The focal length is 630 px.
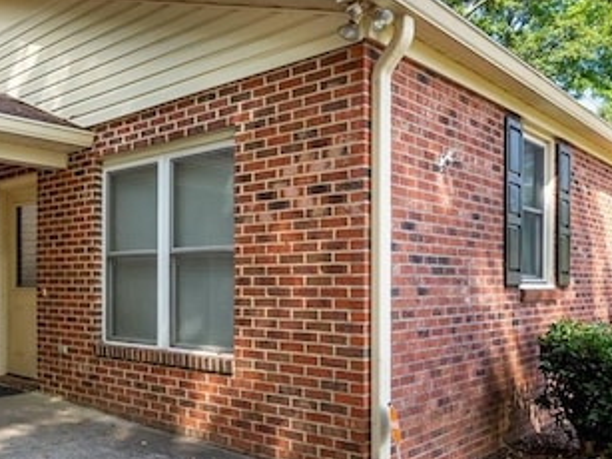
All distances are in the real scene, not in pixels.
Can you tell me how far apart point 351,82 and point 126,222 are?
2.47 meters

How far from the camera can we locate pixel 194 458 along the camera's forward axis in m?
4.18

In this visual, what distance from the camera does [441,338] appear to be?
4685 mm

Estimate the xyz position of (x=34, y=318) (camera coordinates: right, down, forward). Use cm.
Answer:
(-315, 102, 684)

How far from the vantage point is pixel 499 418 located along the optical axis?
5.56 m

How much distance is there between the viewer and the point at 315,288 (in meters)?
4.12

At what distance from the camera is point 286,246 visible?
14.1 ft

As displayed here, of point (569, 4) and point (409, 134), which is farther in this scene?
point (569, 4)

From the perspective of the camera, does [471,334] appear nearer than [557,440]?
Yes

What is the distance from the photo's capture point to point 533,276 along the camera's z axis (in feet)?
21.8

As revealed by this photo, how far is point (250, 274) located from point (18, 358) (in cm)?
409

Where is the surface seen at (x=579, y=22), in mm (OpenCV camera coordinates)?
(6497, -4977, 17632)

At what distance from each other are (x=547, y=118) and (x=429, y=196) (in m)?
2.74

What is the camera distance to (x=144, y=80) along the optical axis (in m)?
5.35

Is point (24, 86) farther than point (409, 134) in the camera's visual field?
Yes

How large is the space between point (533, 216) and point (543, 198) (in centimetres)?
33

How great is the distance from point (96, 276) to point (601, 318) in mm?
6265

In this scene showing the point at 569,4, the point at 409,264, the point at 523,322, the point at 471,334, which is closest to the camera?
the point at 409,264

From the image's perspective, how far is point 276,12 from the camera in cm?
448

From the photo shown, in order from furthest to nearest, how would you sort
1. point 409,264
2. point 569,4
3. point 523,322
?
1. point 569,4
2. point 523,322
3. point 409,264

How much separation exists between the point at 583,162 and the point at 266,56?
4871 mm

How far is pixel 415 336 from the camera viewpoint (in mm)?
4343

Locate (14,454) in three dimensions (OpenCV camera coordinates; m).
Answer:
(-1.99, 1.54, 3.92)
